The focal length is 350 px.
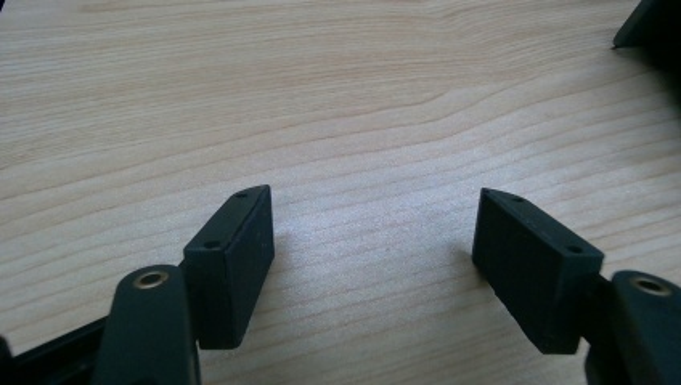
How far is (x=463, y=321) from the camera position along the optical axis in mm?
100

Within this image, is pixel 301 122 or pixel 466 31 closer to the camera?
pixel 301 122

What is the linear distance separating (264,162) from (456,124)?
0.075m

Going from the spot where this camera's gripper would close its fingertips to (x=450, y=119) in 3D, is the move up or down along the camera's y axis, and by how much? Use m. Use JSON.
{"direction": "up", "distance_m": 0.036}

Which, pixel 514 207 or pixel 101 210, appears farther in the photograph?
pixel 101 210

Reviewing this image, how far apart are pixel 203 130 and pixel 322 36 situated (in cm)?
7.1

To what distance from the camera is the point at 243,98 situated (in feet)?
0.462

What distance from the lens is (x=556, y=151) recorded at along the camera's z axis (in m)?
0.129

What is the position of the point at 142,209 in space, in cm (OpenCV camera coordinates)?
(-6.7, 0.6, 11.6)

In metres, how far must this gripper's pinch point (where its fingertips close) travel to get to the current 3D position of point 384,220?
0.005

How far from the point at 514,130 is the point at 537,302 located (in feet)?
0.274

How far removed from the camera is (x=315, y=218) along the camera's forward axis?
0.115 meters

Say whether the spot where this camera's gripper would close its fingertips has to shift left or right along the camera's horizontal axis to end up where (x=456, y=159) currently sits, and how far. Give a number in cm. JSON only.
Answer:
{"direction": "right", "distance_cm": 3.3}

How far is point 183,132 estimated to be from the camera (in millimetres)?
132

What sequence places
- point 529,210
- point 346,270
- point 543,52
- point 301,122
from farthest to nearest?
point 543,52
point 301,122
point 346,270
point 529,210

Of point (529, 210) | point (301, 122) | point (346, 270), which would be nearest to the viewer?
point (529, 210)

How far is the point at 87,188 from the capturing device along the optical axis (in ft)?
0.394

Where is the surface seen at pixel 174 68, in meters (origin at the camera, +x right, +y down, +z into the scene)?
(-0.071, -0.054, 0.149)

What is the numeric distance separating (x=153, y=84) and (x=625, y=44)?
20.7 cm

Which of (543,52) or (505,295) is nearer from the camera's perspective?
(505,295)

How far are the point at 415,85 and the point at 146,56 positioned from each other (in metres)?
0.117

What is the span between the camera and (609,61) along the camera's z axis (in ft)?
0.502

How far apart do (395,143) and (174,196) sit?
0.081m

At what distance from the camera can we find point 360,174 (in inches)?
4.88

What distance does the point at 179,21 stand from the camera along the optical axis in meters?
0.164

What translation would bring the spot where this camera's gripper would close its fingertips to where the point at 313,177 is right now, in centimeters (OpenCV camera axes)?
(-1.9, -1.3, 1.0)

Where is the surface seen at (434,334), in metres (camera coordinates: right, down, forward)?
(0.026, 0.040, 0.098)
